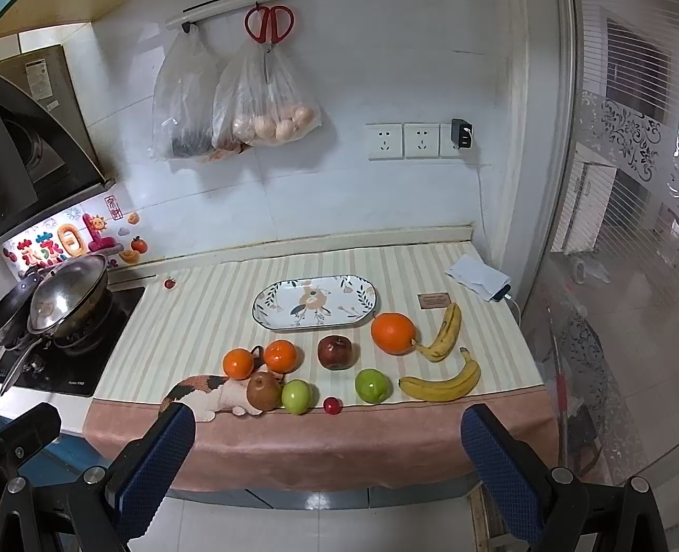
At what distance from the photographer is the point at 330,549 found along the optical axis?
2.795 ft

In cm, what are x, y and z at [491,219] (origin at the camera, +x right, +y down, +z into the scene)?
(40.6, -15.9, 79.1)

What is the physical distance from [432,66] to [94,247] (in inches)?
43.75

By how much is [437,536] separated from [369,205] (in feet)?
3.763

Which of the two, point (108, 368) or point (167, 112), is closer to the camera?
point (167, 112)

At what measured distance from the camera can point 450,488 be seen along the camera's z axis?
2.852 feet

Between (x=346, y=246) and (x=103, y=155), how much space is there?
2.442 ft

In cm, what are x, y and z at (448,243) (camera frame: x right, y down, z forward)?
(30.8, -9.7, 88.1)

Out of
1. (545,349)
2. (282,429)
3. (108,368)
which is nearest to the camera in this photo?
(282,429)

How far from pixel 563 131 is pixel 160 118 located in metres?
0.838

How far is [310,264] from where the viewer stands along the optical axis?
2.823 ft

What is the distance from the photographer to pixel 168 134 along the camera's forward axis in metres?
0.552

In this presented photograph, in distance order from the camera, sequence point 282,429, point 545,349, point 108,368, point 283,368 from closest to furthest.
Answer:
1. point 282,429
2. point 283,368
3. point 108,368
4. point 545,349

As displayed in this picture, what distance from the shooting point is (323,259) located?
873 millimetres

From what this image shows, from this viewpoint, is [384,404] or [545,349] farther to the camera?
[545,349]

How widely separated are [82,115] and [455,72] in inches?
36.72

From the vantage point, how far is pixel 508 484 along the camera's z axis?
0.232 feet

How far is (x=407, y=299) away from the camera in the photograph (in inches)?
28.40

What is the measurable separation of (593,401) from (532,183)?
53.0 centimetres

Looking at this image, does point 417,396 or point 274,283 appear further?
point 274,283

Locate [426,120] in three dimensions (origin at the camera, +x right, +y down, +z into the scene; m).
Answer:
(0.205, -0.369, 0.683)

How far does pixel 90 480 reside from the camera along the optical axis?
55mm

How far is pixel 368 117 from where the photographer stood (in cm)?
68.1
